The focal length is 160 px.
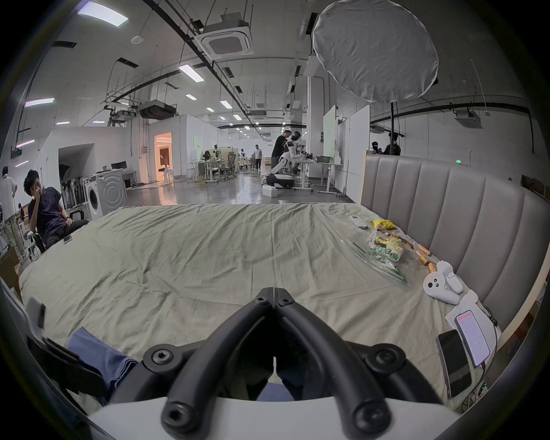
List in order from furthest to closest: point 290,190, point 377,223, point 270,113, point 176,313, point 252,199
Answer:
1. point 270,113
2. point 290,190
3. point 252,199
4. point 377,223
5. point 176,313

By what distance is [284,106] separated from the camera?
258.42 inches

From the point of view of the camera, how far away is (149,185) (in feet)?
16.917

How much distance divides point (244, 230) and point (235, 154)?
6.162m

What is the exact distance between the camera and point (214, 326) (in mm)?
251

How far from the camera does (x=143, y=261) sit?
397 millimetres

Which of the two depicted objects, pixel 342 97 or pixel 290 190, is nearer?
pixel 290 190

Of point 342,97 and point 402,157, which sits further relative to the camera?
point 342,97

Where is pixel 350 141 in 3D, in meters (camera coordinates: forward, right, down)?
(2.881, 1.553, -1.629)

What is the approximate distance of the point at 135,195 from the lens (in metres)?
3.928

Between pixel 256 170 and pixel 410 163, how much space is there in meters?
6.738

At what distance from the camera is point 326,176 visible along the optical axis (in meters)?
5.136

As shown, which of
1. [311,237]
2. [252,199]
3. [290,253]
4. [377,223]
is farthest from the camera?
[252,199]

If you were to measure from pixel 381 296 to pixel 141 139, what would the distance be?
8600 mm

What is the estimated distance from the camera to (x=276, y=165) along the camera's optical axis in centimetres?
401.6

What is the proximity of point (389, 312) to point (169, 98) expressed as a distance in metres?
8.576

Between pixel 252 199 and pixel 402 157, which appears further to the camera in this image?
pixel 252 199

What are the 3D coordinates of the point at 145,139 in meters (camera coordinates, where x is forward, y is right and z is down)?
(5.208, -5.902, -3.638)

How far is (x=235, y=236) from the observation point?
0.601 m

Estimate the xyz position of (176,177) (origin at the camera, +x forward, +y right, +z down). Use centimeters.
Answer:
(619.0, -434.8, -190.1)

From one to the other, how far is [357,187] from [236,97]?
705.6 cm

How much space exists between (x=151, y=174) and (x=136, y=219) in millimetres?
7429

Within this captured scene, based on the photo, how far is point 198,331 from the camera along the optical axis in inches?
9.27
